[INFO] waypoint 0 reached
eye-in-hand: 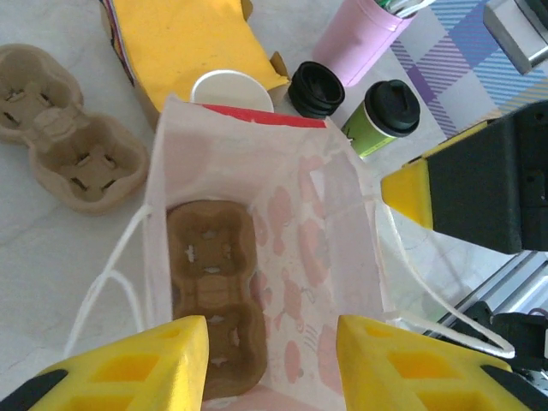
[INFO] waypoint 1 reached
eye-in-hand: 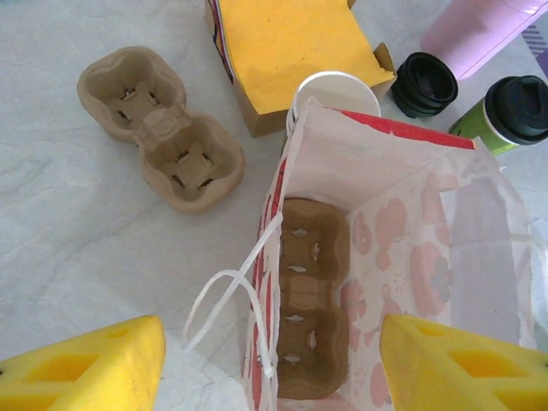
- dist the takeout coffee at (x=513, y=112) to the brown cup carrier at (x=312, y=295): 0.315 m.
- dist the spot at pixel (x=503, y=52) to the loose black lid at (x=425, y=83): 0.210 m.
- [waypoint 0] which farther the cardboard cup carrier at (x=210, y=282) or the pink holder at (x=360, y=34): The pink holder.
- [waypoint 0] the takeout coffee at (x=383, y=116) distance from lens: 0.461 m.
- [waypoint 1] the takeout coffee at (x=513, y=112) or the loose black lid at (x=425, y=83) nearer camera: The takeout coffee.
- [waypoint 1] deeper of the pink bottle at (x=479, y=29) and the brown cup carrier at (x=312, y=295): The pink bottle.
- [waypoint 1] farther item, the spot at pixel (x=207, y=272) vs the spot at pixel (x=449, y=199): The spot at pixel (x=207, y=272).
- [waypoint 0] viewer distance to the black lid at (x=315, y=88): 0.546 m.
